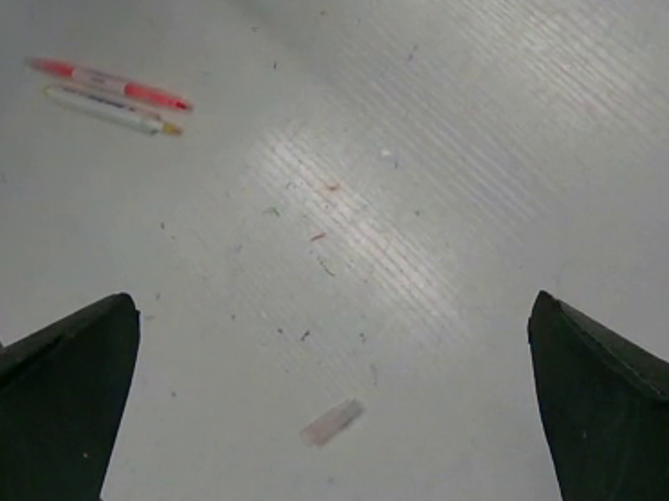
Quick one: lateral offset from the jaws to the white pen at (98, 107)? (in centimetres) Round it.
16 left
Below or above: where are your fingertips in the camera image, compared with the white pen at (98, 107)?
below
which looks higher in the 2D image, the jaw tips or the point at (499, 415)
the jaw tips
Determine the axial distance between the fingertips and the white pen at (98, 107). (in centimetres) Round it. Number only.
26
